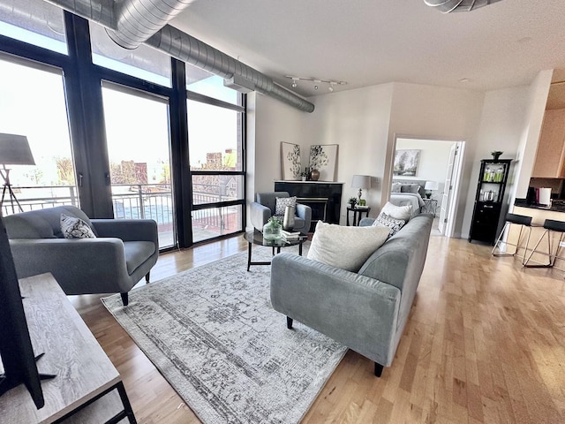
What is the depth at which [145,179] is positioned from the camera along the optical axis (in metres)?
3.32

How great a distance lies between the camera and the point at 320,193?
5.06m

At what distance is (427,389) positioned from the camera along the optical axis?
4.74ft

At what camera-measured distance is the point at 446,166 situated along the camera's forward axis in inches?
283

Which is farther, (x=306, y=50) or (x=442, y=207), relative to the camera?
(x=442, y=207)

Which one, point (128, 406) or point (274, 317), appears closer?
point (128, 406)

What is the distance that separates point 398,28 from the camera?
2613 millimetres

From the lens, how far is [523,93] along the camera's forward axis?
4.11 m

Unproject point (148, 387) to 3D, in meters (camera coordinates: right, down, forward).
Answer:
(-0.78, 1.03, 1.40)

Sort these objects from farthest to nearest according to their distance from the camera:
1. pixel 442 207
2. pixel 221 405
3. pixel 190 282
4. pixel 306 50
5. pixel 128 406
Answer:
pixel 442 207, pixel 306 50, pixel 190 282, pixel 221 405, pixel 128 406

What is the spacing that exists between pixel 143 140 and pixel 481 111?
581 cm

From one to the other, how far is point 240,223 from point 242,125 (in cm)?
186

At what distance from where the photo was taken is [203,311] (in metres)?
2.09

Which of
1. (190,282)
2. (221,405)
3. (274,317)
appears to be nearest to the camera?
(221,405)

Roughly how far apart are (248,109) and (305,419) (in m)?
4.38

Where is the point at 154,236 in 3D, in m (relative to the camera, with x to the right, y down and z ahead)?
(-1.37, 0.26, 2.55)

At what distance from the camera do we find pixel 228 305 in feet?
7.22

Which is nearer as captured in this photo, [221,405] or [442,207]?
[221,405]

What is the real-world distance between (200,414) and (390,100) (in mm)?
4996

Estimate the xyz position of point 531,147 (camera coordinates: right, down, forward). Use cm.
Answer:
(382, -99, 366)

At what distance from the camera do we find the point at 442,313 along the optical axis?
7.36ft

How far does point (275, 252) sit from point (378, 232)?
6.90ft

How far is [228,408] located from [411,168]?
26.7 feet
